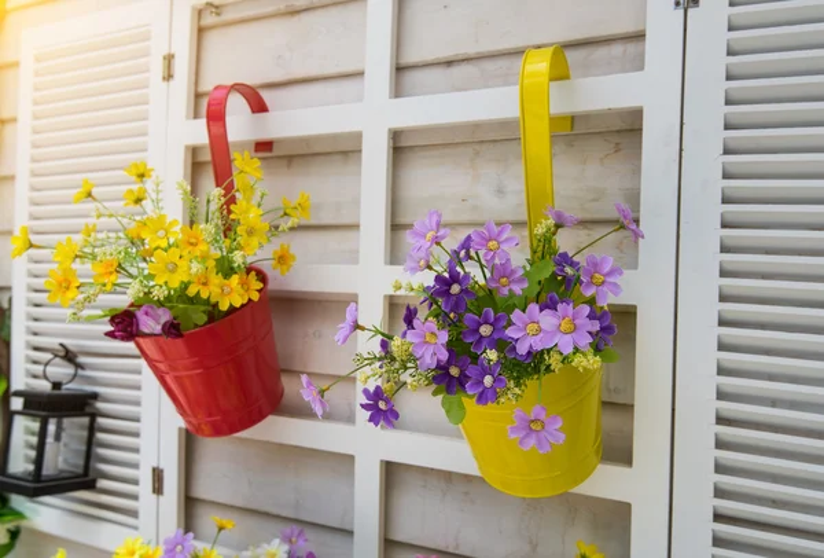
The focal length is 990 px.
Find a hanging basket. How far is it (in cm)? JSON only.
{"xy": [228, 345], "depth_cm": 75.9}
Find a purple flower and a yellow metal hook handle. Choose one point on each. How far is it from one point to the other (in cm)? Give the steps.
Purple flower: pixel (537, 429), depth ≈ 61.0 cm
Yellow metal hook handle: pixel (540, 127), depth ≈ 67.2 cm
Gap in the image plane ≈ 19.6 cm
Depth gap = 67.2 - 61.0 = 6.2 cm
Total distance = sqrt(gap in the image plane^2 + depth gap^2) = sqrt(19.6^2 + 6.2^2) = 20.6 cm
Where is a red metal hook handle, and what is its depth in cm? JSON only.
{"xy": [223, 135], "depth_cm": 81.9}
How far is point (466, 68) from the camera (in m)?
0.791
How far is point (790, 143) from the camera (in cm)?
67.4
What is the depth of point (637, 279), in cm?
69.6
